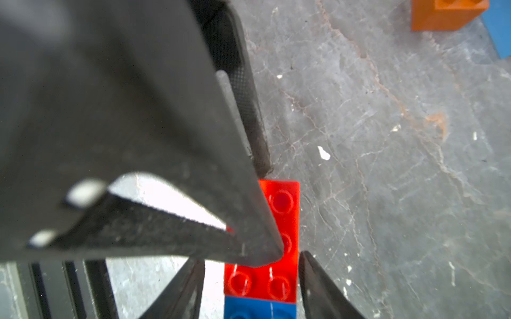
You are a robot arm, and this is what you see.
Prompt: After a 180-degree roll of the camera about its lens axis, is the red two-by-three lego brick at column 268, row 282 pictured to the right or left of the orange brick at column 435, row 15?
Response: right

Prompt: With x increasing toward the image's left edge, which of the big blue brick at column 242, row 308 or the orange brick at column 435, row 15 has the smaller x?
Response: the orange brick

Prompt: Judging sizes from this photo as if everything were the same distance away, would you underestimate or overestimate the size of the red two-by-three lego brick at column 268, row 282 relative to the orange brick at column 435, row 15?
Response: overestimate

Prompt: Suppose a depth sensor read the big blue brick at column 242, row 308 as exactly as far away as the orange brick at column 435, row 15, and the reading for the orange brick at column 435, row 15 was accurate. Was the reading for the big blue brick at column 242, row 308 too low or too high?
Response: too high

